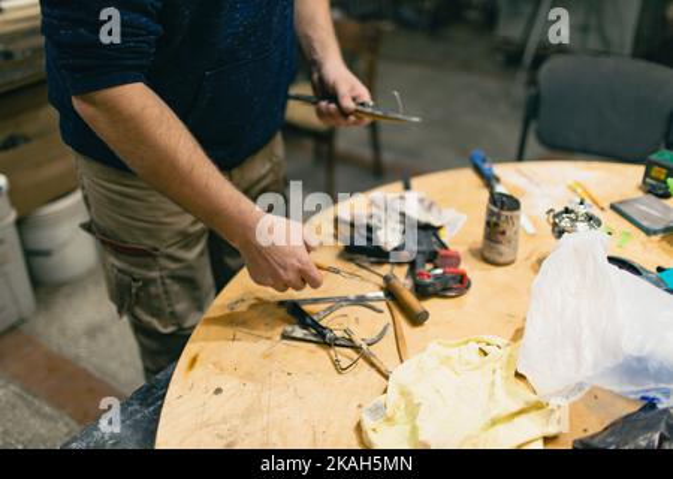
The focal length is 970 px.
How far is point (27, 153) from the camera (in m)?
2.61
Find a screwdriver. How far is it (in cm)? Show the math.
Location: (401, 295)
Edges: (356, 261), (426, 319)
Size in pixels = √((426 - 356)² + (319 - 261)²) = 91 px
Physical size ≈ 15.2 cm
Depth = focal length · physical size / size in pixels = 970 · 15.2 / 91 = 162.0 cm
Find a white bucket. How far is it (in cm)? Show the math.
Location: (59, 241)
Edges: (56, 283), (62, 198)
Size in pixels = √((62 - 56)² + (283 - 198)²) = 85 px
Physical size ≈ 23.8 cm
Depth = focal length · physical size / size in pixels = 970 · 23.8 / 85 = 271.6 cm
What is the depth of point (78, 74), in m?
1.48
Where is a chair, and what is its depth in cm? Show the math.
Location: (367, 72)
Edges: (326, 189), (362, 24)
Size in pixels = √((362 - 326)² + (189 - 24)²) = 169 px
Physical size ≈ 53.4 cm
Depth = focal length · physical size / size in pixels = 970 · 53.4 / 169 = 306.5 cm
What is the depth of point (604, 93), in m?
2.39
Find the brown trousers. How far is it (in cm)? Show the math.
Location: (165, 249)
Edges: (147, 374), (278, 135)
Size in pixels = √((278 - 147)² + (374 - 135)²) = 273 px
Physical size ≈ 51.8 cm
Depth = focal length · physical size / size in pixels = 970 · 51.8 / 273 = 184.1 cm
